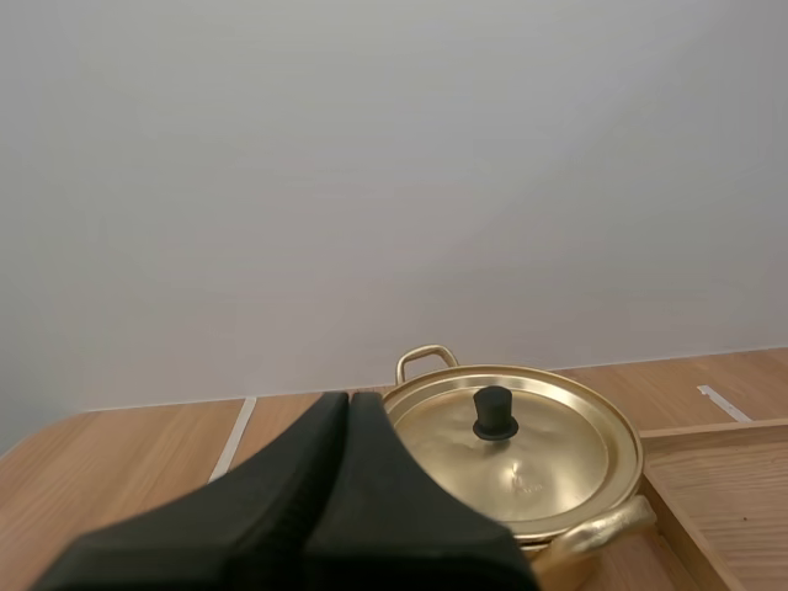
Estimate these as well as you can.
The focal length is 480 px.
<question>Before I pick it up, is the black knob located at (x=496, y=425) wider than 0.9 cm? Return a boolean.</question>
<answer>true</answer>
<question>How long do you think the black knob located at (x=496, y=425) is?</question>
<answer>I'd say 3.2 cm.</answer>
<question>How far back from the lens is the wooden tray?</question>
<answer>It's about 32.9 cm away.</answer>
